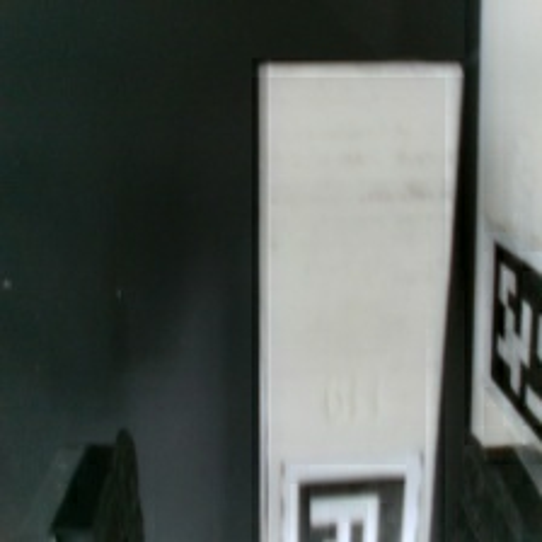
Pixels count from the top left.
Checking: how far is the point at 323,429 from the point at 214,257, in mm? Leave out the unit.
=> 38
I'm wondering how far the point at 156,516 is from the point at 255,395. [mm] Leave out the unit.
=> 32
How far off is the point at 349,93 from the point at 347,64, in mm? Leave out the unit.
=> 30
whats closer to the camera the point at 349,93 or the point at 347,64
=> point at 349,93
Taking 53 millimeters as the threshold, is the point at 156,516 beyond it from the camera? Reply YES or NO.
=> YES
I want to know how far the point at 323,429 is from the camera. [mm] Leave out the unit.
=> 69
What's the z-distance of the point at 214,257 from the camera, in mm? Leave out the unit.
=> 93
